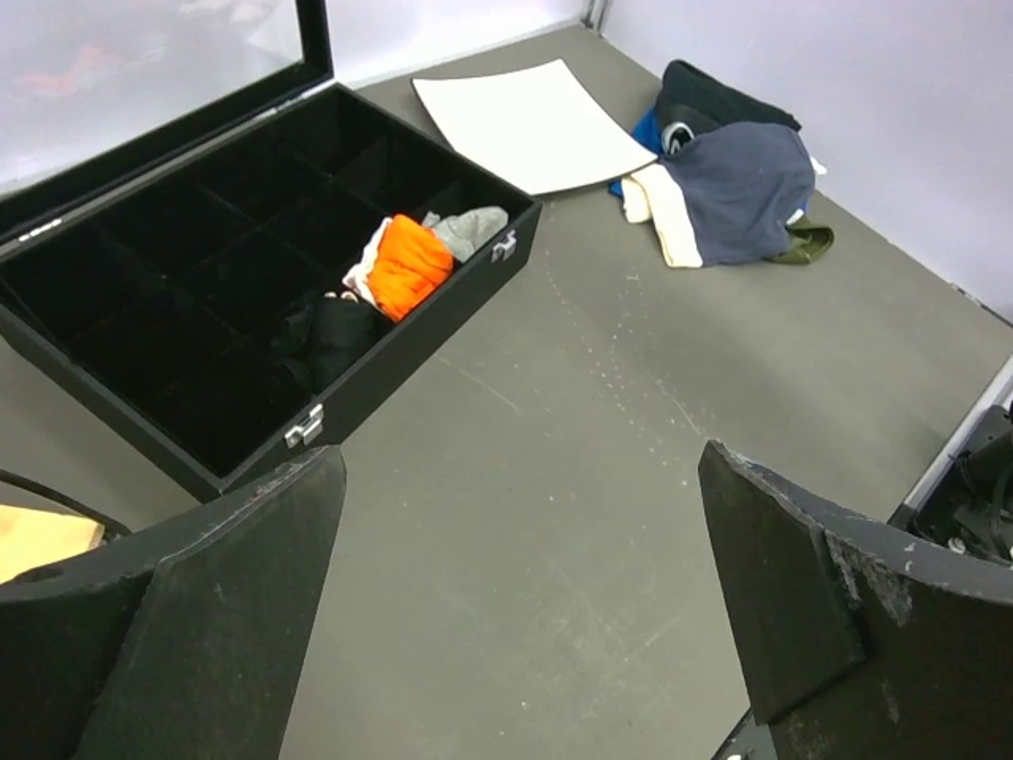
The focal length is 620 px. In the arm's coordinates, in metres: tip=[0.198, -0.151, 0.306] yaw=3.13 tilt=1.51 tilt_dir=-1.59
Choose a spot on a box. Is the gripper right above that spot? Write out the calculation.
Box: pixel (160, 260)
Spot straight below the gripper: (445, 688)
Error right in the image ≈ -0.249 m
Error up in the image ≈ 0.285 m
Image right, in the arm's axes = (cos(yaw), sin(yaw)) = (cos(3.13), sin(3.13)) = (-1.000, 0.012)
Image up, in the arm's axes = (-sin(yaw), cos(yaw)) = (-0.012, -1.000)
Move = error right · image right + error up · image up = -0.249 · (-1.000, 0.012) + 0.285 · (-0.012, -1.000) = (0.246, -0.288) m
Goal = tip + move = (0.198, -0.151) + (0.246, -0.288) = (0.444, -0.439) m
Length of the move = √(0.246² + (-0.288)²) = 0.379 m
Lined up (within 0.02 m)? 0.379 ≥ 0.02, so no
